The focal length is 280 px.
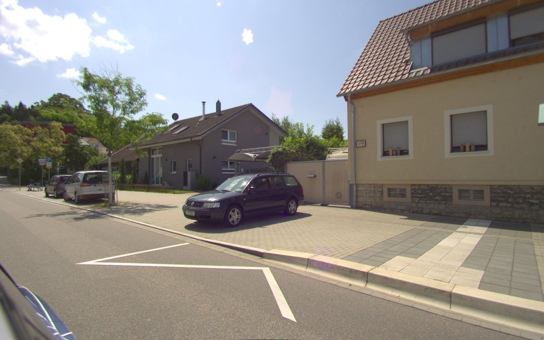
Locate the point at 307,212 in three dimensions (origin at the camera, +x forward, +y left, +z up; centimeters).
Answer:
(1225, -174, -185)

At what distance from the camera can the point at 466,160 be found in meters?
9.38

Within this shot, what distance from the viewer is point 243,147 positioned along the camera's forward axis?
92.6 feet

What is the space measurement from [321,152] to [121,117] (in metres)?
11.8

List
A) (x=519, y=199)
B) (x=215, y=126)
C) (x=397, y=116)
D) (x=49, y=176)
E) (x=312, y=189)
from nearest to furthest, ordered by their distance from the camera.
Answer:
(x=519, y=199)
(x=397, y=116)
(x=312, y=189)
(x=215, y=126)
(x=49, y=176)

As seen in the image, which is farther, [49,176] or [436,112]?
[49,176]

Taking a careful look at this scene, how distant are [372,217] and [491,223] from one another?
366 centimetres

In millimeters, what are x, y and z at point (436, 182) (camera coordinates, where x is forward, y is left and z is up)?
(9945, -5936, -446)

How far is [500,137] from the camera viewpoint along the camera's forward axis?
29.0 ft

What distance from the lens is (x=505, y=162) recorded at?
872 cm

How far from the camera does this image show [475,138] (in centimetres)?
944

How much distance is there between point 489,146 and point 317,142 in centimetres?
936

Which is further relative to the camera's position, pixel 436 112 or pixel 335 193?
pixel 335 193

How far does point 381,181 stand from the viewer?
1122cm

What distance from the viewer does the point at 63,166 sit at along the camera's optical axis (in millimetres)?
47257

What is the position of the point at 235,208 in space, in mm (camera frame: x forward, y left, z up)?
(7967, 913, -1068)

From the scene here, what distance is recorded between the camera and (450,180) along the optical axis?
968 centimetres

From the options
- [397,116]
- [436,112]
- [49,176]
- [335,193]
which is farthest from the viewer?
[49,176]

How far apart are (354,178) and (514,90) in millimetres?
5695

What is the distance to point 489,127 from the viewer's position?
30.2 ft

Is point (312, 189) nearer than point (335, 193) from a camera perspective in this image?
No

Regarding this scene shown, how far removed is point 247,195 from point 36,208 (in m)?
13.1

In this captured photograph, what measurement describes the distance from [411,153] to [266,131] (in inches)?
852
